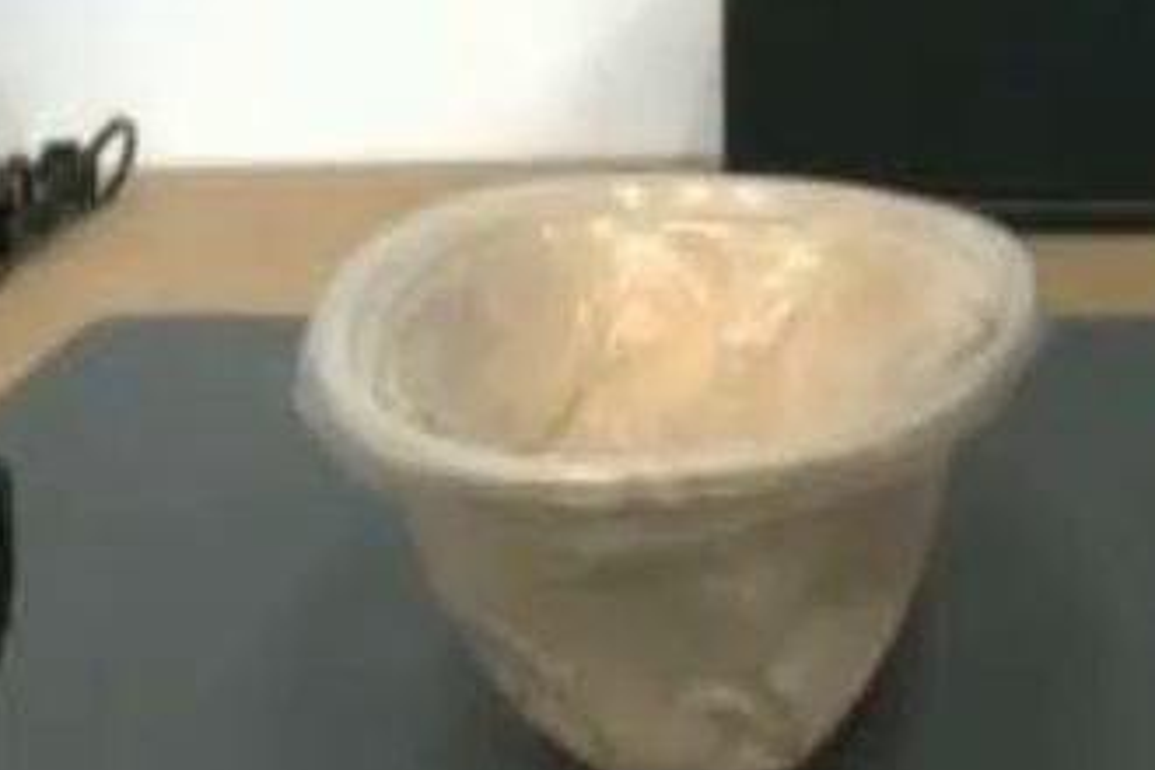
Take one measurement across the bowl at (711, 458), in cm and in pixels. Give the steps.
Actual span ≈ 13.2 cm
Opposite edges: (335, 278), (922, 559)
Span in pixels = √((922 - 335)² + (559 - 278)²) = 651 px
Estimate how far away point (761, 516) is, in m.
0.282
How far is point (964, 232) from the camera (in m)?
0.395
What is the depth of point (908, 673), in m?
0.384
